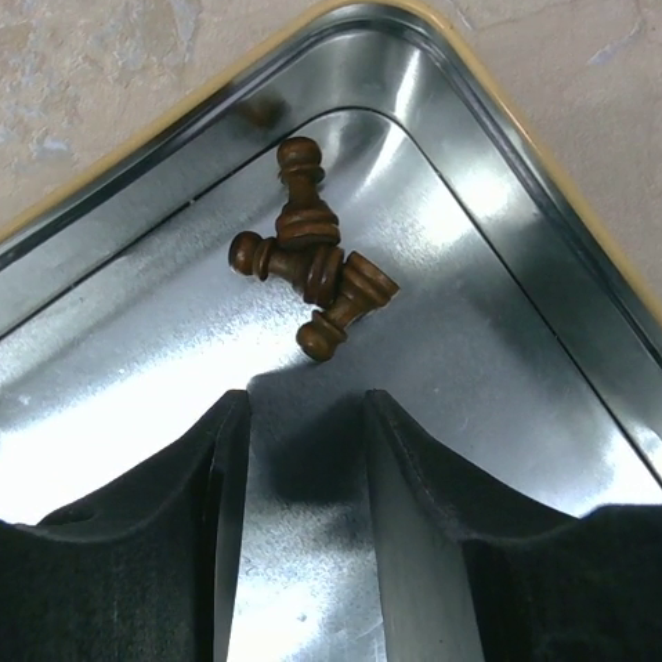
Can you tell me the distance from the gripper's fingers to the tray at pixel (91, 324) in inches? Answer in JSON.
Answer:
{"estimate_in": 2.4}
